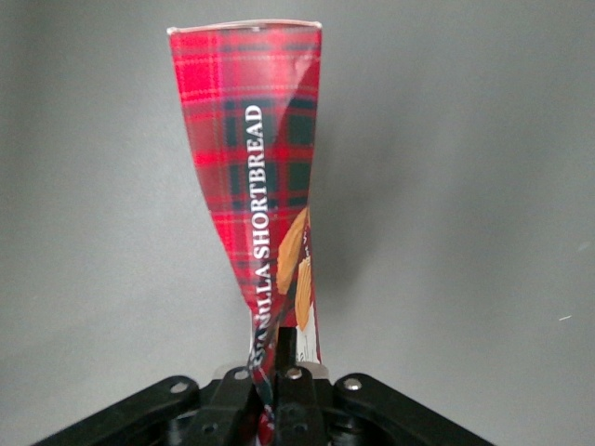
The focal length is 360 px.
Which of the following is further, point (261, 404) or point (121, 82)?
point (121, 82)

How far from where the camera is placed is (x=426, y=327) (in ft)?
1.24

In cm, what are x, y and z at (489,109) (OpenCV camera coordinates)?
(17.6, -11.1, 33.4)

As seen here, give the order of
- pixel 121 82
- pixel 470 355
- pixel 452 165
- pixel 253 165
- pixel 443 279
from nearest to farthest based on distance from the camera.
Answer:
pixel 253 165, pixel 121 82, pixel 452 165, pixel 443 279, pixel 470 355

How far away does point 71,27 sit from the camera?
288 mm

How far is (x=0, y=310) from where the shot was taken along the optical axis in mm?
333

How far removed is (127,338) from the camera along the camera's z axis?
1.149ft

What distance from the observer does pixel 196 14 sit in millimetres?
294

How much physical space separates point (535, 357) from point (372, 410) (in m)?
0.40

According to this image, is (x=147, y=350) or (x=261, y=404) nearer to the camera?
(x=261, y=404)

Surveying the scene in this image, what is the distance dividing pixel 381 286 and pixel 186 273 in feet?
0.63

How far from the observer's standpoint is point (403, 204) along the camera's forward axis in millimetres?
347

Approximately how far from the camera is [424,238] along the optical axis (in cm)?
35.6

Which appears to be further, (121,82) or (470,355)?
(470,355)

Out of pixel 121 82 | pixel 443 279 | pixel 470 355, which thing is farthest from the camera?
pixel 470 355

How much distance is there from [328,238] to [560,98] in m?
0.26

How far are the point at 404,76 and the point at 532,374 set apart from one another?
0.36 m

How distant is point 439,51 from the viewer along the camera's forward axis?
318mm

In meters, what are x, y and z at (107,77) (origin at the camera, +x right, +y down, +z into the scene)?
(-0.161, -0.125, 0.298)

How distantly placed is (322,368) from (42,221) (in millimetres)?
306

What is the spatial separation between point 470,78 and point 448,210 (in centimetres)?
12.2

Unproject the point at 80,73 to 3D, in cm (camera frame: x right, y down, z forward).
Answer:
(-18.2, -12.7, 29.6)

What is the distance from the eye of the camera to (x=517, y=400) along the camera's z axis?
1.351ft
